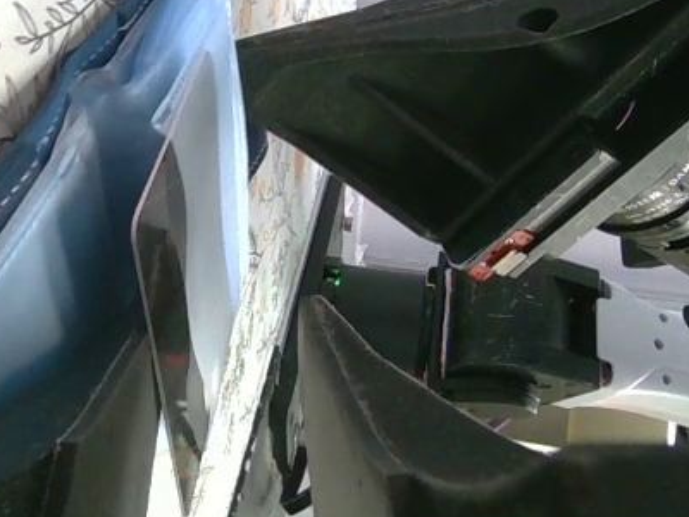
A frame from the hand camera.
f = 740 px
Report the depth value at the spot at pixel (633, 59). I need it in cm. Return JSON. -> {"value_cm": 18.6}
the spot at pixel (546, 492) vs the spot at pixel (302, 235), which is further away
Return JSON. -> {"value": "spot at pixel (302, 235)"}
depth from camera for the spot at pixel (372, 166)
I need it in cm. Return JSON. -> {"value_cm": 20.7}
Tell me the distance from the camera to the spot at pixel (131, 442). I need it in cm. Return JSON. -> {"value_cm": 11.0}
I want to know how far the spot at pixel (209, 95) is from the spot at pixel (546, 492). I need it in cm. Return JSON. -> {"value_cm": 12.4}
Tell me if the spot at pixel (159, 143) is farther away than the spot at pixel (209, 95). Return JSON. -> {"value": false}
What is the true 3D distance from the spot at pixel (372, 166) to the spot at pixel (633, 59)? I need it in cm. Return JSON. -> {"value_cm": 6.9}
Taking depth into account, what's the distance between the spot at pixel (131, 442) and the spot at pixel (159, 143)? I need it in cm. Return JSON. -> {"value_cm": 5.0}
